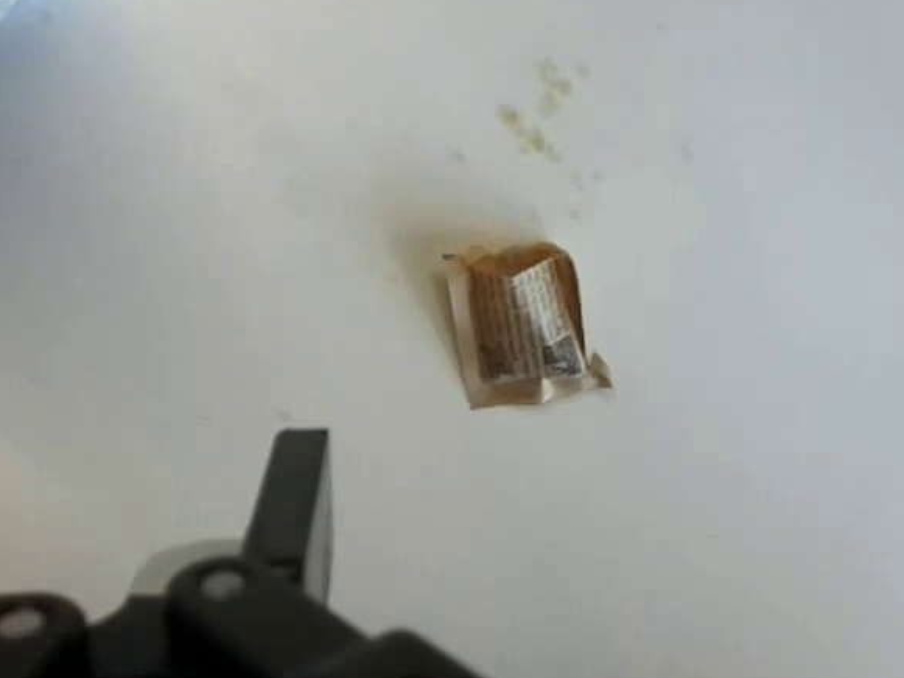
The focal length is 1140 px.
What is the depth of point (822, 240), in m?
0.34
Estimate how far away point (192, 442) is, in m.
0.35
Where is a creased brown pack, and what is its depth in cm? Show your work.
Position in the image: (534, 364)
Edges: (456, 338), (579, 308)
Apparent size = √((579 − 456)² + (338 − 308)²) = 127 px
Actual size ≈ 3.7 cm
Depth = focal length × actual size ÷ apparent size = 1140 × 3.7 ÷ 127 = 33.2 cm
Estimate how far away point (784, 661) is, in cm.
38.4
